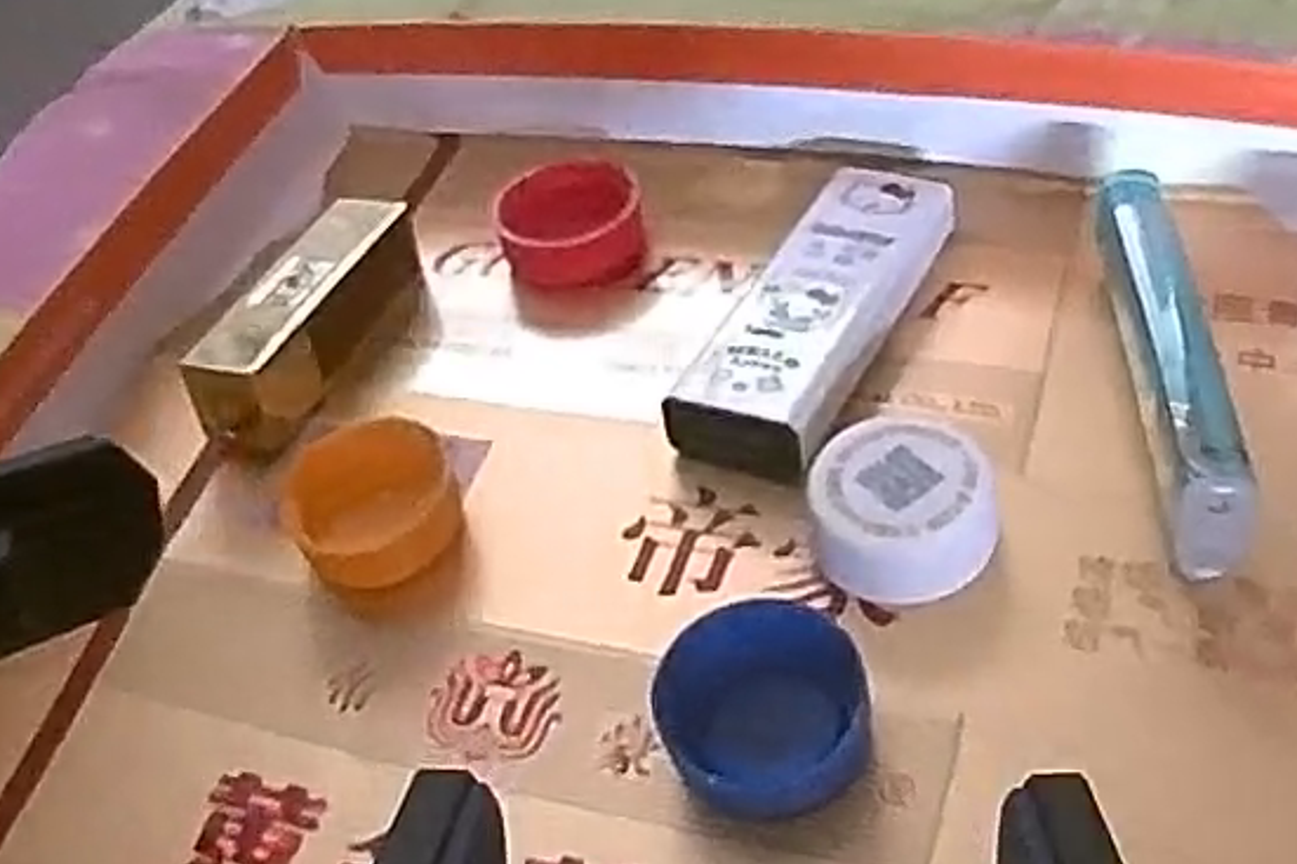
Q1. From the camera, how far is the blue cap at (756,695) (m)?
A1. 0.209

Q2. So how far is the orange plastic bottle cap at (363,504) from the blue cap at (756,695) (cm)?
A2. 8.1

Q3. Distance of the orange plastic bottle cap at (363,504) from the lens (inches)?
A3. 9.6

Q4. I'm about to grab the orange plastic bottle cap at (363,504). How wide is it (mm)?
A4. 30

